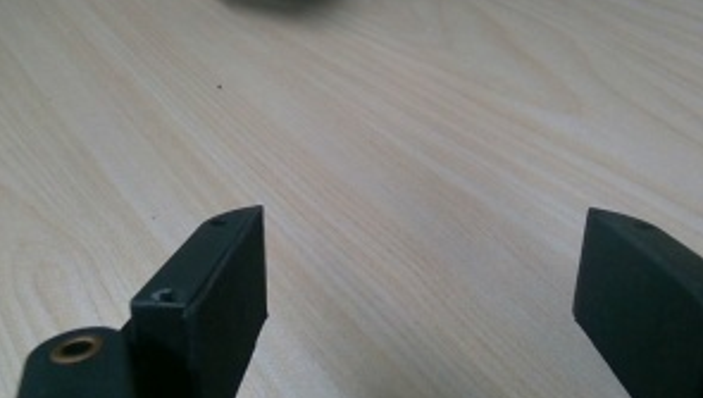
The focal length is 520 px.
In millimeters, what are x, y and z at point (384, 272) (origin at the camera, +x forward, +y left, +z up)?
(152, -10, -22)

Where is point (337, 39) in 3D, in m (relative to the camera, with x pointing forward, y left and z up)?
(0.213, 0.006, 0.065)

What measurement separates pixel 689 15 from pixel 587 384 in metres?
0.145

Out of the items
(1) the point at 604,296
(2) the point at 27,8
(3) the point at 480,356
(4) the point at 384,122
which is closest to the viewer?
(1) the point at 604,296

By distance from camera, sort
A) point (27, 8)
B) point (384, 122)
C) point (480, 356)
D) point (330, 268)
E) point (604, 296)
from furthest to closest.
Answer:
point (27, 8) → point (384, 122) → point (330, 268) → point (480, 356) → point (604, 296)

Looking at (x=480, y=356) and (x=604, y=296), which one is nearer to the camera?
(x=604, y=296)

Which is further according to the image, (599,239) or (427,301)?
(427,301)

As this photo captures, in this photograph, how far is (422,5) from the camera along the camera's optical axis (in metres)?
0.215

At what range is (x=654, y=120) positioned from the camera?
0.164m

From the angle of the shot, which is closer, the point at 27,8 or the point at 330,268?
the point at 330,268

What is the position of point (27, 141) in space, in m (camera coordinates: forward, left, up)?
(0.212, 0.130, 0.023)

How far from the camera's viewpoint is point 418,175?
169 mm

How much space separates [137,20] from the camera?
24.5 cm

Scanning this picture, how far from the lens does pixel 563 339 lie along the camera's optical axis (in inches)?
5.21

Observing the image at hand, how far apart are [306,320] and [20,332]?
0.092 metres

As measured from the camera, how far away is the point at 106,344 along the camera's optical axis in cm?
6.7

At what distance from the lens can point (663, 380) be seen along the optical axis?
7.2 centimetres

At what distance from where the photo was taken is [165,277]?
0.239ft

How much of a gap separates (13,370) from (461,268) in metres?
0.136

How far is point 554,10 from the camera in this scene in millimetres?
200

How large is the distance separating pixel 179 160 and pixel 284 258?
0.061 m

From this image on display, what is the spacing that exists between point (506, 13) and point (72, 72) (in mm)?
187

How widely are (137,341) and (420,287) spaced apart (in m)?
0.093
